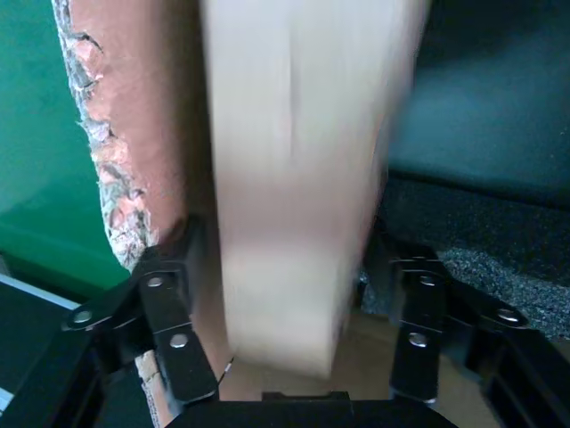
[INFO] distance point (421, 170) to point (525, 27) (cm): 10
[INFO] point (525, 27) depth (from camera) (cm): 23
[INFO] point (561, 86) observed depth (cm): 23
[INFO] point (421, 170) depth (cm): 28
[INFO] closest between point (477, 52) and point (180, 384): point (180, 384)
